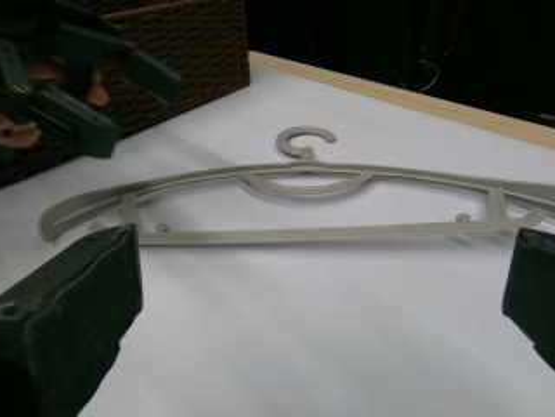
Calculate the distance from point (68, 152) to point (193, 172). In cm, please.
Around 15.2 centimetres
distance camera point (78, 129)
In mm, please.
Around 196 millimetres
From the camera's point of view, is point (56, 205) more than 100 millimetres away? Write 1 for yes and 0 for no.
1
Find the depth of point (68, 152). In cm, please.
Around 39.7 centimetres
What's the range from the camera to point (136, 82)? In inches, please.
Around 10.8 inches
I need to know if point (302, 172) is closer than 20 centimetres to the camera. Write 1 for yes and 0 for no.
0
